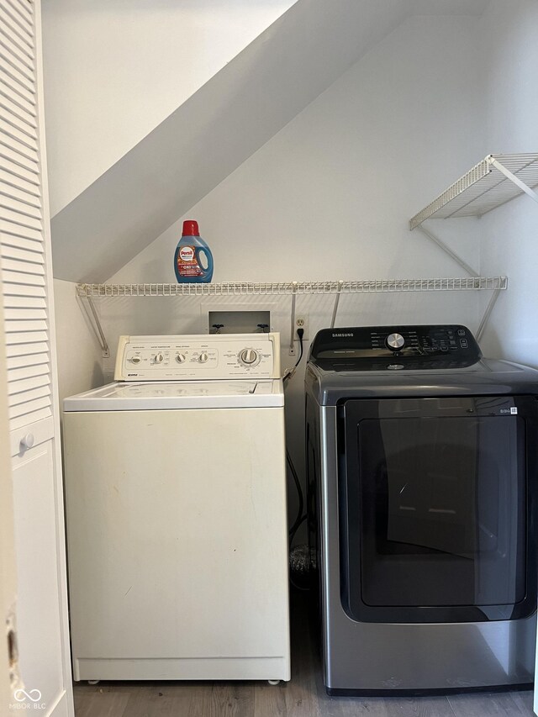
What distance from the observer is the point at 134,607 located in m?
1.56

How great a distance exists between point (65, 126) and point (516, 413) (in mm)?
1461

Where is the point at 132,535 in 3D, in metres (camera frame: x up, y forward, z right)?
(-0.51, 1.55, -0.39)

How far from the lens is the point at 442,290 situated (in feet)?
6.98

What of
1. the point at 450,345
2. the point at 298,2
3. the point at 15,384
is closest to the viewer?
the point at 15,384

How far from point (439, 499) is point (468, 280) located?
2.90ft

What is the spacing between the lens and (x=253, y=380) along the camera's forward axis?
1859mm

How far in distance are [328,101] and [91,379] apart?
1458mm

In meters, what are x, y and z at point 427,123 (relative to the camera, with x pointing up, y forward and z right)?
(0.95, 2.18, 0.64)

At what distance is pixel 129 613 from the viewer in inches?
61.7

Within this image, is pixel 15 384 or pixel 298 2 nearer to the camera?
pixel 15 384

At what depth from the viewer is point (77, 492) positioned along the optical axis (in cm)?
155

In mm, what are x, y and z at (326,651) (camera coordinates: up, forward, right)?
(-835, 1537, 164)

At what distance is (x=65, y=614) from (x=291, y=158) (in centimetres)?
179

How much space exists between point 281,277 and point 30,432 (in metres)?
1.27

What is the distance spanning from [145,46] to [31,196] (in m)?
0.57

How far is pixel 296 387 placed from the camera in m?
2.22

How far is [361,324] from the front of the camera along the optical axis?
2.22 metres

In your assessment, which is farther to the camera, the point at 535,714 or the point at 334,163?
the point at 334,163

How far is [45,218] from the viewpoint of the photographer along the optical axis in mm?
1278

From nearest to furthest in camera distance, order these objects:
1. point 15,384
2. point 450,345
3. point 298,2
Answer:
point 15,384, point 298,2, point 450,345

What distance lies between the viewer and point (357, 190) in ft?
7.22

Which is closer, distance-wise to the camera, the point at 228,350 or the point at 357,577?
the point at 357,577
